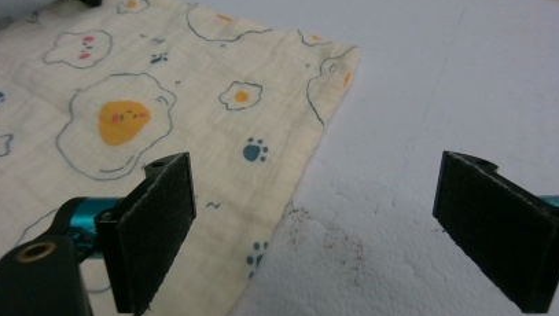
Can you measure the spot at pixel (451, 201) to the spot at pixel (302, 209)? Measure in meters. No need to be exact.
The distance is about 0.07 meters.

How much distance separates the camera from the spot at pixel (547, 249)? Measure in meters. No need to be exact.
It's roughly 0.06 meters from the lens.

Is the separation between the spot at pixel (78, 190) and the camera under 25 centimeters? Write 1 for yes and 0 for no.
1

